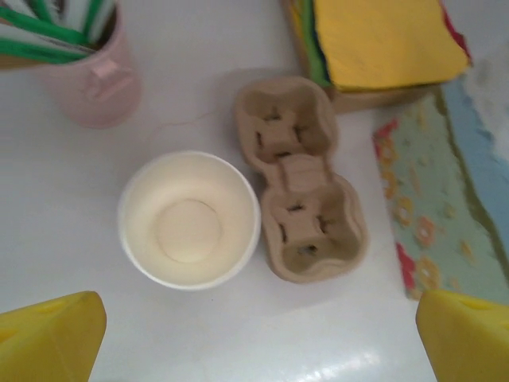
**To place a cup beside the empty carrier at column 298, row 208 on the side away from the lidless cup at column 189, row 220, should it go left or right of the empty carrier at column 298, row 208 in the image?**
Right

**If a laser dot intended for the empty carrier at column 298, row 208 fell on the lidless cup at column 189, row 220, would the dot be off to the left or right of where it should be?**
Left

